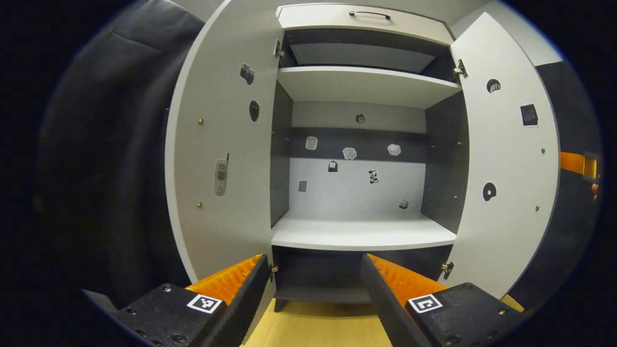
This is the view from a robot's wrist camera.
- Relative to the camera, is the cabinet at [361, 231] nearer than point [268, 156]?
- nope
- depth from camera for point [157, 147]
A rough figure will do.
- 0.55 metres
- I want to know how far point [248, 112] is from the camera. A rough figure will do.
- 0.28 metres
